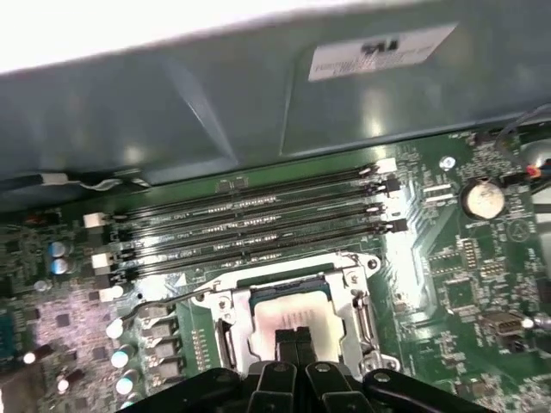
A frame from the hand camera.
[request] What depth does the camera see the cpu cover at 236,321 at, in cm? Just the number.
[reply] 17.7
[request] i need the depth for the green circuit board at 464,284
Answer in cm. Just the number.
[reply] 18.6
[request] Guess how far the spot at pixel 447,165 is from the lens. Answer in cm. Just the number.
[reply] 18.6
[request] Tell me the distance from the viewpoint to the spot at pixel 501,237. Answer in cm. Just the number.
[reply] 18.7
